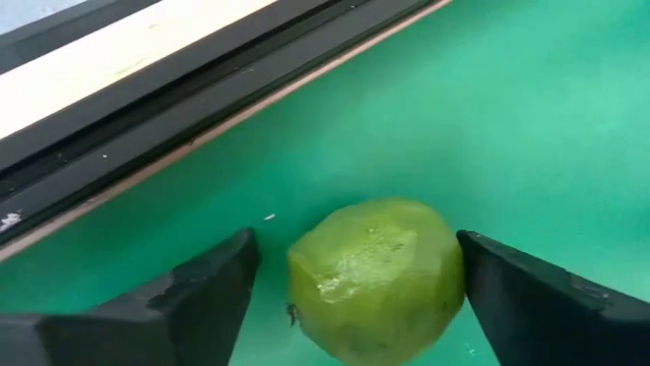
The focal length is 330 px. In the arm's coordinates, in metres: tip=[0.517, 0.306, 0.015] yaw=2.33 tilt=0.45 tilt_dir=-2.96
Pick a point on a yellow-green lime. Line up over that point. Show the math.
Yellow-green lime: at (376, 280)
Spot straight below the gripper: (358, 243)
Gap right in the image ≈ -0.004 m
Gap up in the image ≈ -0.006 m
Image right, in the arm's axes = (cos(yaw), sin(yaw)) = (cos(2.33), sin(2.33)) = (-0.688, 0.725)
Image up, in the arm's axes = (-sin(yaw), cos(yaw)) = (-0.725, -0.688)
Move = gap right × image right + gap up × image up = -0.004 × (-0.688, 0.725) + (-0.006) × (-0.725, -0.688) = (0.007, 0.001) m
Goal = tip + move = (0.517, 0.306) + (0.007, 0.001) = (0.524, 0.307) m
Distance to move = √(0.007² + 0.001²) = 0.007 m
Lined up before moving (within 0.02 m)? 0.007 < 0.02, so yes
